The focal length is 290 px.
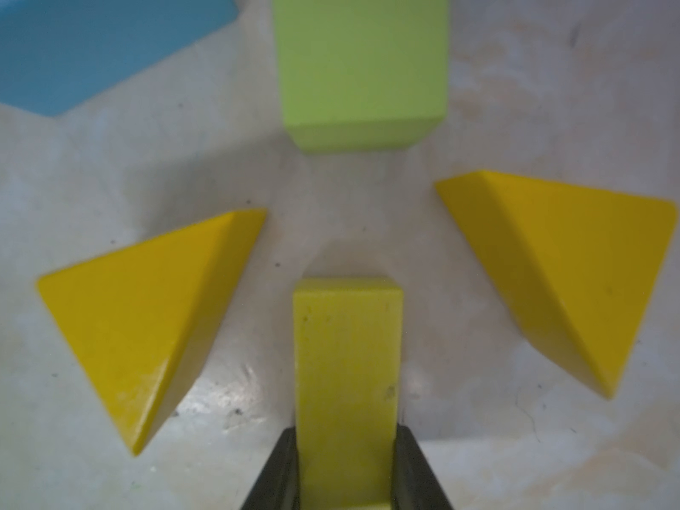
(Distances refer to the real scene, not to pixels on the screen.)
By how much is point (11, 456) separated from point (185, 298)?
0.095 m

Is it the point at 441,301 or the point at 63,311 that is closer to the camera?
the point at 63,311

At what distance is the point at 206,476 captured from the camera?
0.095m

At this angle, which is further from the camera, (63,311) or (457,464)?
(457,464)

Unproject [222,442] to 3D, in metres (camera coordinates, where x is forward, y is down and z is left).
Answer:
(0.093, 0.058, 0.039)

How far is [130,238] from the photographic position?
81 millimetres

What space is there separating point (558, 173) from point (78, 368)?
151 millimetres

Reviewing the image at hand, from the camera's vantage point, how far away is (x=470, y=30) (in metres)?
0.073

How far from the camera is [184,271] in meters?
0.062

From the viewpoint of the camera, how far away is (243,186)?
7.9cm

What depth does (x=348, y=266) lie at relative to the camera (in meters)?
0.083

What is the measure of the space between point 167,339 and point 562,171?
4.28 inches

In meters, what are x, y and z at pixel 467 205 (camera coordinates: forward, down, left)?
(0.069, -0.011, -0.031)

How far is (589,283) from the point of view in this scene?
0.188ft

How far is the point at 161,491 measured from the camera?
0.095m

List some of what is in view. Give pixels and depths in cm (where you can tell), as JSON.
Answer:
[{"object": "lime-yellow bar", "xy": [346, 353], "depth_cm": 7.2}, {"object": "green cube", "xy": [363, 66]}]
